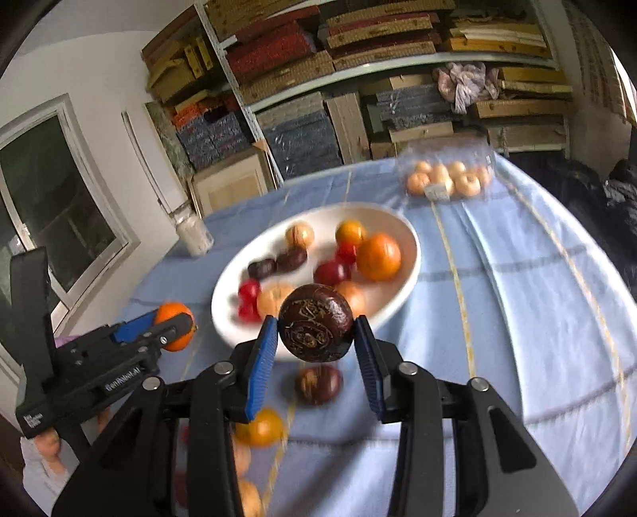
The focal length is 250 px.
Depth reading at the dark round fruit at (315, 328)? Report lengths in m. About 0.116 metres.
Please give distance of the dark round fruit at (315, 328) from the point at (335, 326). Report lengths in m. About 0.010 metres.
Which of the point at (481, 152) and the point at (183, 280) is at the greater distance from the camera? The point at (183, 280).
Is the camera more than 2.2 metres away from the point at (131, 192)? No.
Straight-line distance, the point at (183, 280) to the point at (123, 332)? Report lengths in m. About 0.297 metres.
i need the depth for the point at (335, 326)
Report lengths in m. About 0.115 metres.
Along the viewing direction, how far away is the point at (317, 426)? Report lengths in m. About 0.166 metres.
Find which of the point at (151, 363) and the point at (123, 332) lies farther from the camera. The point at (123, 332).
